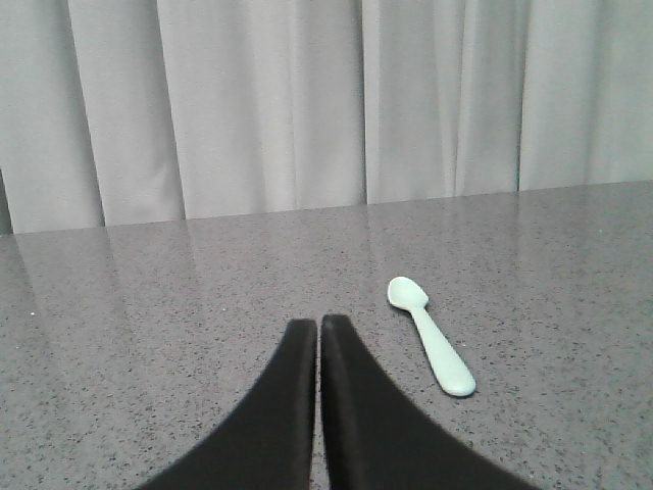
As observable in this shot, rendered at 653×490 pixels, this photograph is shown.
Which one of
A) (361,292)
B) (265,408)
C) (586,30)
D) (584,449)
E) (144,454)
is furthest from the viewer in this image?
(586,30)

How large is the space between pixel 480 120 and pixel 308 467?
2.371 feet

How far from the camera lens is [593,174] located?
0.763 m

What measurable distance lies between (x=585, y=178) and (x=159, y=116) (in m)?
0.633

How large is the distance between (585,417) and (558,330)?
99 millimetres

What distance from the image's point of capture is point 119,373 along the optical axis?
14.57 inches

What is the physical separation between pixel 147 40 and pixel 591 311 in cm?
61.7

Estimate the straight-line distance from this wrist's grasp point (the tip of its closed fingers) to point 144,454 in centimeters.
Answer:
22.0

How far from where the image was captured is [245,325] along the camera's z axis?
42.4 cm

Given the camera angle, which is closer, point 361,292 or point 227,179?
point 361,292

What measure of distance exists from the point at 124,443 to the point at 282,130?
514 millimetres

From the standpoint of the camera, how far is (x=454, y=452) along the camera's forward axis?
67 mm

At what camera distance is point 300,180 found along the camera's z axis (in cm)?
74.8

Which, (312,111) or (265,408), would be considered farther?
(312,111)

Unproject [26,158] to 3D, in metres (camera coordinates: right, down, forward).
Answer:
(-0.414, -0.091, 0.724)

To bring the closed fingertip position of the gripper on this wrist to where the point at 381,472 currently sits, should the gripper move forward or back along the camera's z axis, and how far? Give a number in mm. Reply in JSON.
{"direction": "back", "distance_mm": 59}

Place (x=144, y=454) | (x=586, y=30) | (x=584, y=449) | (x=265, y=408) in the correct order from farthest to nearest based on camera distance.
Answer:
(x=586, y=30) > (x=144, y=454) > (x=584, y=449) > (x=265, y=408)

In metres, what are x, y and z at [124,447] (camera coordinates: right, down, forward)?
(-0.111, 0.131, 0.295)

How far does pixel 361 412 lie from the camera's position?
78 millimetres

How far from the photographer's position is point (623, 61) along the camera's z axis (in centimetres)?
73.2

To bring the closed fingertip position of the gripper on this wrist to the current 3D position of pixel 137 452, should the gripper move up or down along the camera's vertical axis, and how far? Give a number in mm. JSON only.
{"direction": "down", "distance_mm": 102}

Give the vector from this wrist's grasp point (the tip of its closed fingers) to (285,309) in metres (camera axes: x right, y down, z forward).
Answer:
(-0.027, 0.047, 0.323)

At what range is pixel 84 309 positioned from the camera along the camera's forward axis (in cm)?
48.0

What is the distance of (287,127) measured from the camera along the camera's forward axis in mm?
730

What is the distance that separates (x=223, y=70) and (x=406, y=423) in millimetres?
691

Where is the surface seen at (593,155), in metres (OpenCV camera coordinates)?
(0.415, -0.100, 0.759)
